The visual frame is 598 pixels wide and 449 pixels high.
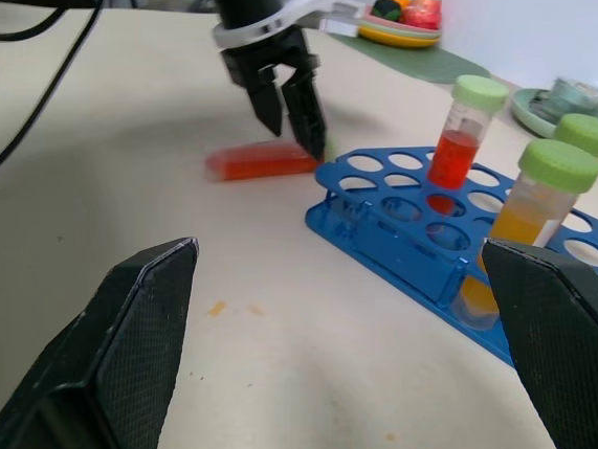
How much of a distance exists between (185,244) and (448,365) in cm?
19.2

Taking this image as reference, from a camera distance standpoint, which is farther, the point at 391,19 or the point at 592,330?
the point at 391,19

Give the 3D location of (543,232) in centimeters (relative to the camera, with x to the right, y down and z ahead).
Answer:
(11.9, 0.4, 19.9)

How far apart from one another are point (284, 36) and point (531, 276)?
0.876 ft

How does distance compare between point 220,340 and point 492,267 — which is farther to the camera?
point 220,340

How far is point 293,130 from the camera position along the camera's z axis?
33.8 centimetres

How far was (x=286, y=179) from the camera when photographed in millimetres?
355

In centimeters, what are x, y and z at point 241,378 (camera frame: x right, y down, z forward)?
(-2.9, 7.8, 20.8)

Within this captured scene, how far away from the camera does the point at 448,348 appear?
241 millimetres

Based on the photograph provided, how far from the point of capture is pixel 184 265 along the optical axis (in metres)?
0.092

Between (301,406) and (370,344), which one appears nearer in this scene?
(301,406)

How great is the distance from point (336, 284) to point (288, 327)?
5.0 centimetres

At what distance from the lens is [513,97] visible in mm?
574

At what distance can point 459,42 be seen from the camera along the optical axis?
0.769 meters

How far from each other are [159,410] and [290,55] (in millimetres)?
282

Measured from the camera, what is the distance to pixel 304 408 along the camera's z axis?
7.88 inches

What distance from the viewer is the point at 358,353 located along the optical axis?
0.230m
